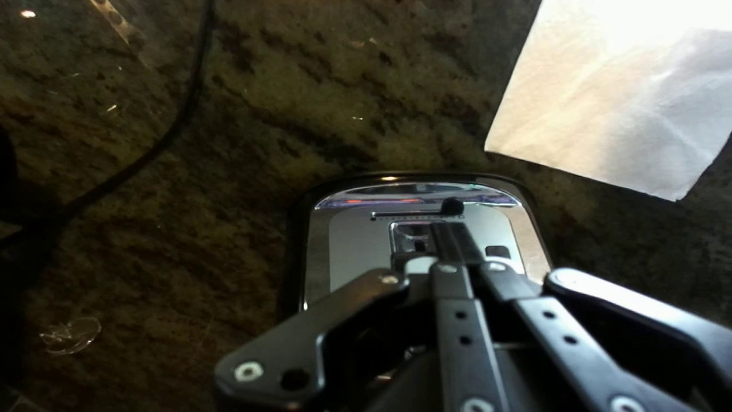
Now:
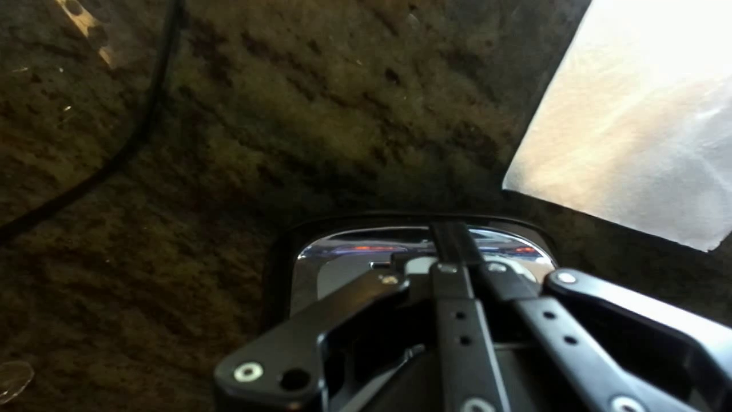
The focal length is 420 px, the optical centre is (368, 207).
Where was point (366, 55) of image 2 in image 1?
[362, 42]
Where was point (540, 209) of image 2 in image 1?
[521, 168]
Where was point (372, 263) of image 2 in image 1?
[373, 213]
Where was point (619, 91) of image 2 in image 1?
[580, 61]
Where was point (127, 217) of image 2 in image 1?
[174, 188]
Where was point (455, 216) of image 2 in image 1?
[446, 174]
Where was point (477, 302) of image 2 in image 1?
on the gripper
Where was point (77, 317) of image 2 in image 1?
[135, 277]
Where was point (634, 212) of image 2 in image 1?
[604, 167]
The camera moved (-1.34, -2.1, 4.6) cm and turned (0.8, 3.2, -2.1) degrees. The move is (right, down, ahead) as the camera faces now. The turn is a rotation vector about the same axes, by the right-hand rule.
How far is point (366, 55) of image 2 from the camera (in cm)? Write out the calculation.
Same point in image 1: (362, 42)
Lens distortion: small
Corrected for the turn = (362, 42) rotated by (-0.8, -3.2, 2.1) degrees = (345, 48)
Parallax in x = 345 - 366 = -21 px
Pixels from centre = 345 - 368 = -23 px
Depth = (focal length * move right - pixels from centre * move ahead) / parallax = (420 * (-1.34) - (-23) * 4.6) / (-21) = (-562.8 - (-105.8)) / (-21) = -457 / (-21) = 21.8 cm
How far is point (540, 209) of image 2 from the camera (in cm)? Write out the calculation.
Same point in image 1: (521, 168)
Lens distortion: small
Corrected for the turn = (521, 168) rotated by (-0.8, -3.2, 2.1) degrees = (496, 180)
Parallax in x = 496 - 540 = -44 px
Pixels from centre = 496 - 368 = 128 px
Depth = (focal length * move right - pixels from centre * move ahead) / parallax = (420 * (-1.34) - 128 * 4.6) / (-44) = (-562.8 - 588.8) / (-44) = -1151.6 / (-44) = 26.2 cm
